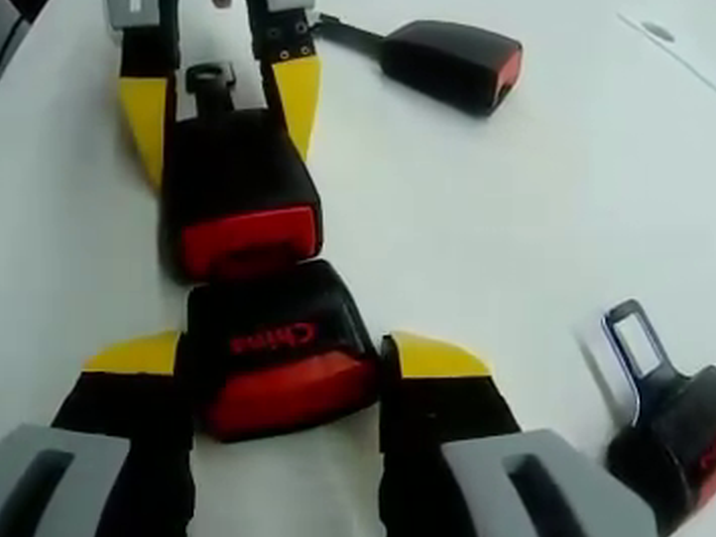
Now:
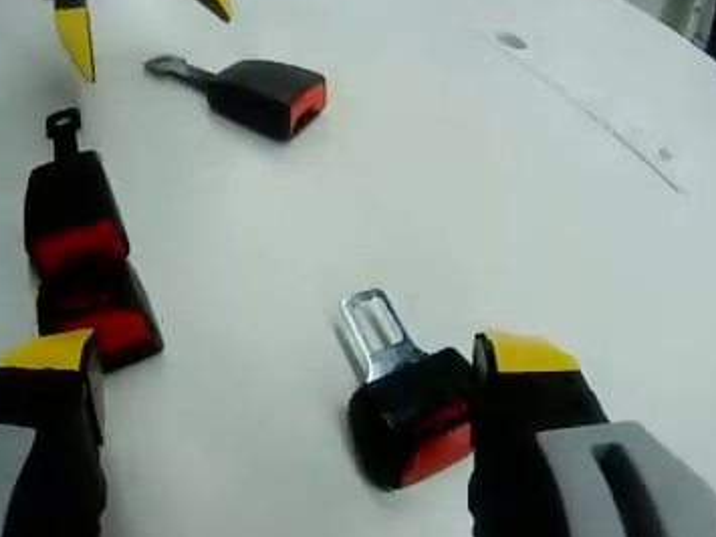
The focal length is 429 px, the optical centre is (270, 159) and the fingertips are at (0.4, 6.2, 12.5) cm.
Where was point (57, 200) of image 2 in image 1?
[213, 176]
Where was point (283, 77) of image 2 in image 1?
[476, 41]
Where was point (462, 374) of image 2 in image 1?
out of view
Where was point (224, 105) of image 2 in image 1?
[401, 70]
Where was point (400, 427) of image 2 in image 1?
[687, 464]
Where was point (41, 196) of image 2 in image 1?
[186, 168]
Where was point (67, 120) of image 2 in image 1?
[210, 74]
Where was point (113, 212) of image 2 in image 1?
[303, 192]
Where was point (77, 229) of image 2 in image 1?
[248, 214]
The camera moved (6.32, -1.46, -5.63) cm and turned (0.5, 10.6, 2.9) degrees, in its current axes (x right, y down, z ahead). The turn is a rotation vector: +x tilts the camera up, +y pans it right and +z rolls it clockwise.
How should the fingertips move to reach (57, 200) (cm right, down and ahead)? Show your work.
Match in image 1: (213, 176)
Lens distortion: too large to triangulate
Depth by eye: about 20.3 cm
Right of the camera: about -11.1 cm
Down from the camera: about 2.2 cm
From the fingertips = (right, down, depth) - fingertips = (-11.1, 2.2, 20.3) - (0.4, 6.2, 12.5) = (-11.5, -4.0, 7.8) cm
Between the fingers? no
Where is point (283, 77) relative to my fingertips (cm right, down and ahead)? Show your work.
Match in image 1: (476, 41)
Lens distortion: too large to triangulate
Depth by eye: about 29.5 cm
Right of the camera = (x - centre x) * depth / focal length = (283 - 270) * 29.5 / 429 = 0.9 cm
Down from the camera = (y - centre y) * depth / focal length = (77 - 159) * 29.5 / 429 = -5.6 cm
From the fingertips = (right, down, depth) - fingertips = (0.9, -5.6, 29.5) - (0.4, 6.2, 12.5) = (0.5, -11.8, 17.0) cm
Between the fingers? no
